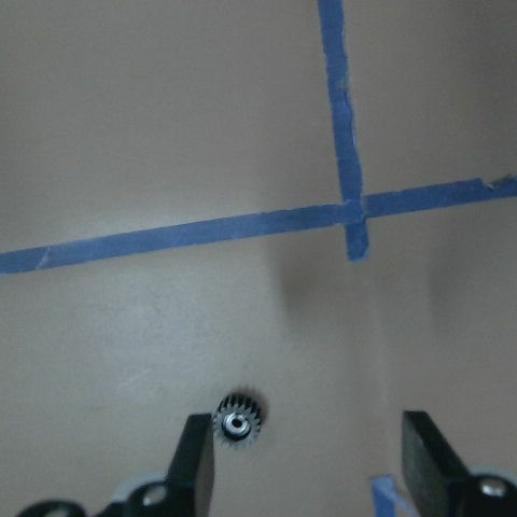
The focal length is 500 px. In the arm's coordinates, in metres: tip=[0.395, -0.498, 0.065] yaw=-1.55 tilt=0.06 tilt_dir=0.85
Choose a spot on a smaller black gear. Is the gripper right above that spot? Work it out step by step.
Smaller black gear: at (239, 414)
Where the gripper would land: (302, 374)
Gap right in the picture ≈ -0.028 m
Gap up in the picture ≈ -0.017 m
Picture right, in the arm's axes = (cos(yaw), sin(yaw)) = (cos(-1.55), sin(-1.55)) = (0.021, -1.000)
Picture up, in the arm's axes = (-sin(yaw), cos(yaw)) = (1.000, 0.021)
Move = gap right × picture right + gap up × picture up = -0.028 × (0.021, -1.000) + (-0.017) × (1.000, 0.021) = (-0.018, 0.028) m
Target = tip + move = (0.395, -0.498) + (-0.018, 0.028) = (0.377, -0.470) m
Length of the move = √((-0.018)² + 0.028²) = 0.033 m
Lined up (within 0.02 m)? 0.033 ≥ 0.02, so no
